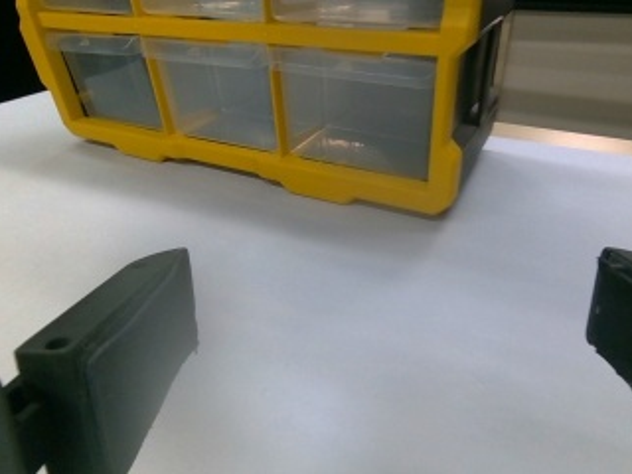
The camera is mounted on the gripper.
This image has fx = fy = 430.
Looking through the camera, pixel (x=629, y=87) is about 130.2 cm away.
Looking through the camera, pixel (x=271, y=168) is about 33.9 cm away.
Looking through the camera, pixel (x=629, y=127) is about 135.3 cm away.
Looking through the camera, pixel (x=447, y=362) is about 19.4 cm away.
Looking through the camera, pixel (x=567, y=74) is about 137.6 cm away.
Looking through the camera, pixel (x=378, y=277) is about 24.8 cm away.
